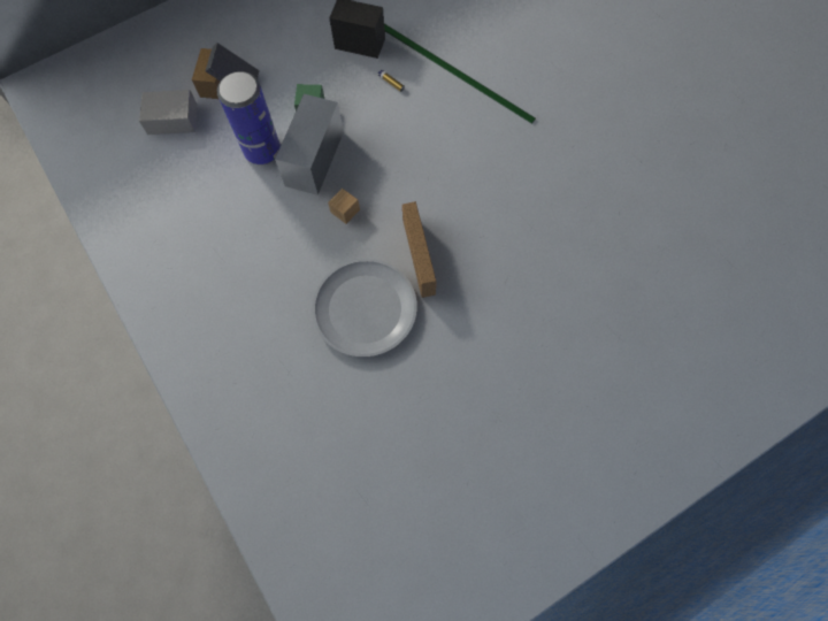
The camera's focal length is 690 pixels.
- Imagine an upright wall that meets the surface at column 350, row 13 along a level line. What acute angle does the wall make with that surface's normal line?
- 0 deg.
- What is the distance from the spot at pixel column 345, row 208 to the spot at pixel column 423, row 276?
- 14.7 centimetres.
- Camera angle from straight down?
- 21 deg.
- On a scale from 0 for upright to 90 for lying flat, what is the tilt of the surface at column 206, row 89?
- 0 deg.
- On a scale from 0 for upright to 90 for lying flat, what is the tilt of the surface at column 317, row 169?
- 0 deg.
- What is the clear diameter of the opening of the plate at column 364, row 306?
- 12.5 centimetres.
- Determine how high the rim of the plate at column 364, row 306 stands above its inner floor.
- 0.9 centimetres.
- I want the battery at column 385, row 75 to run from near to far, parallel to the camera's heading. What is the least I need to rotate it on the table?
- 46 deg.
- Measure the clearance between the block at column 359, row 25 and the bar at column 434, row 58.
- 0.9 centimetres.
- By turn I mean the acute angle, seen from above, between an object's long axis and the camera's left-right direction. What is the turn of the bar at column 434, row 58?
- 39 deg.
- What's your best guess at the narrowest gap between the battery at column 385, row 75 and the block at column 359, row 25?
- 2.7 centimetres.
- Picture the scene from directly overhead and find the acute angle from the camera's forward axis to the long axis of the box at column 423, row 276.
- 10 deg.
